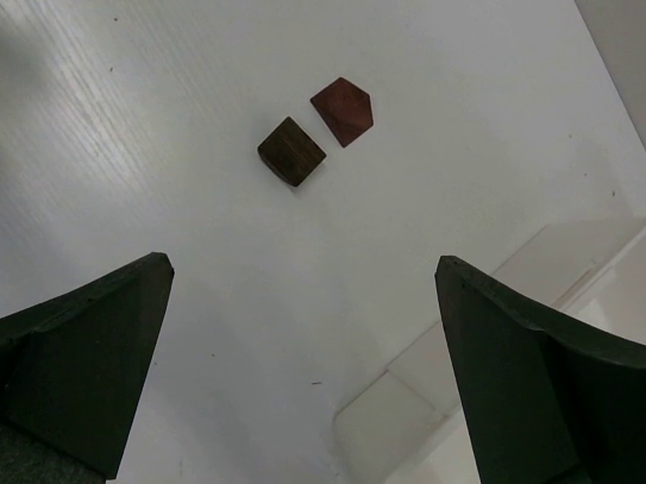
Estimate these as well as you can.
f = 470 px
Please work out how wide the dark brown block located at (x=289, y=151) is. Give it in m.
0.034 m
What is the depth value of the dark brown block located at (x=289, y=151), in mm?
295 mm
